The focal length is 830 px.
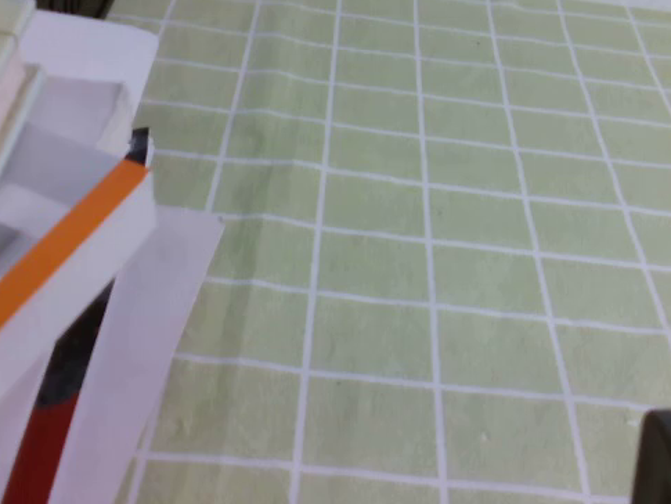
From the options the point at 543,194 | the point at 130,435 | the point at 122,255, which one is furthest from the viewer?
the point at 543,194

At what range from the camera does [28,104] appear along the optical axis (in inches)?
7.38

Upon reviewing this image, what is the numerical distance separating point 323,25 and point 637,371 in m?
0.265

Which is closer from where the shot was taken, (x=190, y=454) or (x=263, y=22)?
(x=190, y=454)

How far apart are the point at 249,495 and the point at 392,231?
5.41 inches

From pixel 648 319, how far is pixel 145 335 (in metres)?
0.203

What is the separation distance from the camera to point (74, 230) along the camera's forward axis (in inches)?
6.82

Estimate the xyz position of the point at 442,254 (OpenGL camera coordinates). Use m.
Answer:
(0.045, -0.001, -0.355)

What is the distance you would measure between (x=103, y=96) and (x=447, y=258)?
0.174 m

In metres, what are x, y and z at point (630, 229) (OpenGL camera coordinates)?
(0.137, 0.011, -0.387)

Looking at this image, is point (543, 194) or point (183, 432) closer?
point (183, 432)

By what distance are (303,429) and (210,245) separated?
88mm

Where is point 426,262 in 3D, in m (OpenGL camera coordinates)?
(0.038, -0.004, -0.350)

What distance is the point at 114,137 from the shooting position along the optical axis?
0.745ft

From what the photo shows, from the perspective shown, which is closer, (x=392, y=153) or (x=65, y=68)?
(x=65, y=68)

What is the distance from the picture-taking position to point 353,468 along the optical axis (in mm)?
277

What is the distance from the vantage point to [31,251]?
0.551ft

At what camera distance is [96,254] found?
18.1 centimetres

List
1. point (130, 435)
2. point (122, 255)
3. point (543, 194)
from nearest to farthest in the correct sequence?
1. point (122, 255)
2. point (130, 435)
3. point (543, 194)

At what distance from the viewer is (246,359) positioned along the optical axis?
0.301 m

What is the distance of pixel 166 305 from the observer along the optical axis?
0.994 feet

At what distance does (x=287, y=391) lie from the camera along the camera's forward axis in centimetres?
29.4

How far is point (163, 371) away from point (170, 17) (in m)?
0.245
